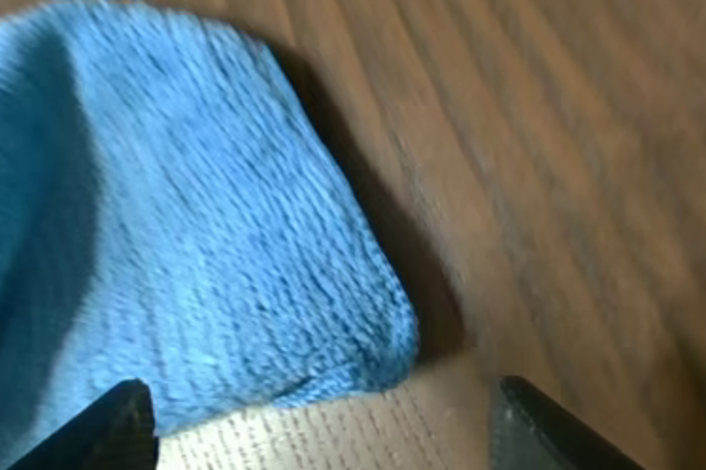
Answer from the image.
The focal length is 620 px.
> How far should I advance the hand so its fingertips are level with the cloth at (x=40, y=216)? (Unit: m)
0.10 meters
